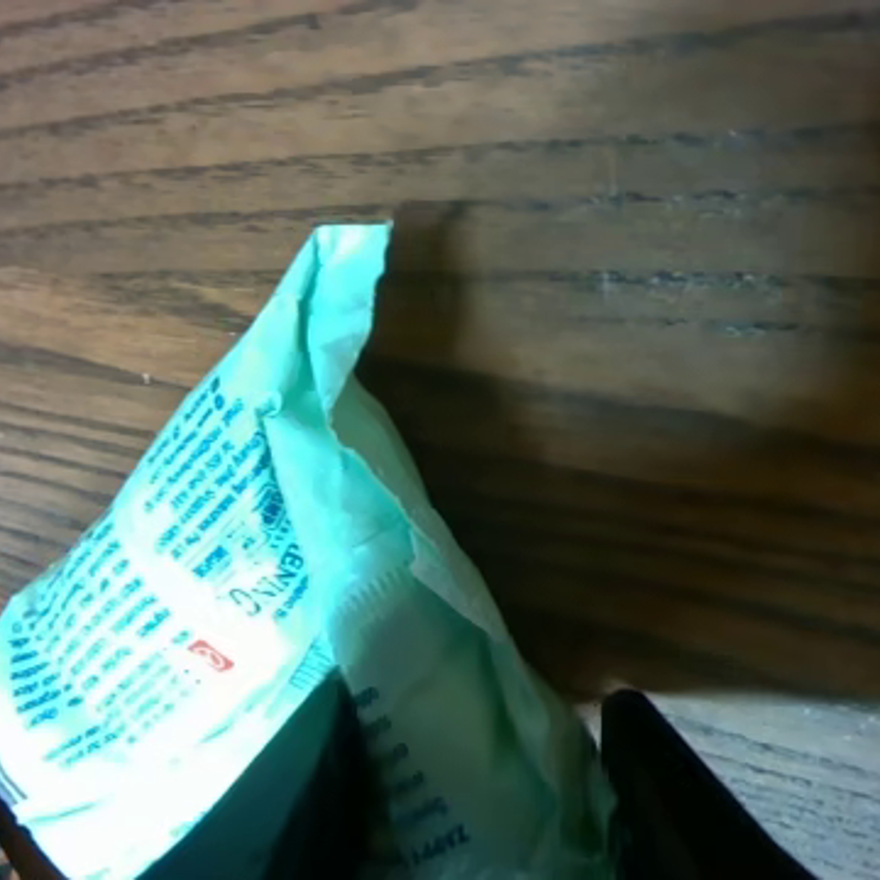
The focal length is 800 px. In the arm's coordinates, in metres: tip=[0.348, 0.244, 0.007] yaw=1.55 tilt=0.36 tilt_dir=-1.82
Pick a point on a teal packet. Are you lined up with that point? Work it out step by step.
Teal packet: at (270, 573)
Going straight down, the gripper lands at: (502, 727)
Gap right in the image ≈ -0.025 m
Gap up in the image ≈ 0.019 m
Image right, in the arm's axes = (cos(yaw), sin(yaw)) = (cos(1.55), sin(1.55)) = (0.021, 1.000)
Image up, in the arm's axes = (-sin(yaw), cos(yaw)) = (-1.000, 0.021)
Move = gap right × image right + gap up × image up = -0.025 × (0.021, 1.000) + 0.019 × (-1.000, 0.021) = (-0.020, -0.025) m
New position = tip + move = (0.348, 0.244) + (-0.020, -0.025) = (0.328, 0.219) m
Length of the move = √((-0.020)² + (-0.025)²) = 0.032 m
Lined up (within 0.02 m)? 0.032 ≥ 0.02, so no
